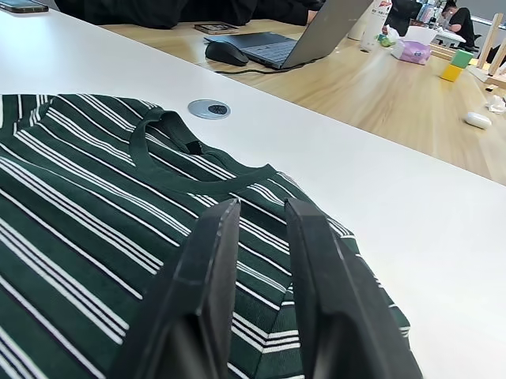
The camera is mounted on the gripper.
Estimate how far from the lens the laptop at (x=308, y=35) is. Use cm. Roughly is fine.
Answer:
That's 53 cm.
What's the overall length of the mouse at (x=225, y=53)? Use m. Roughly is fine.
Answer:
About 0.09 m, I think.
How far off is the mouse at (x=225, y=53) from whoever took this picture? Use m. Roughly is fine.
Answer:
Looks like 0.53 m.
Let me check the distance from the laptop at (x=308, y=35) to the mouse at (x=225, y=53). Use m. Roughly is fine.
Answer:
That's roughly 0.19 m.
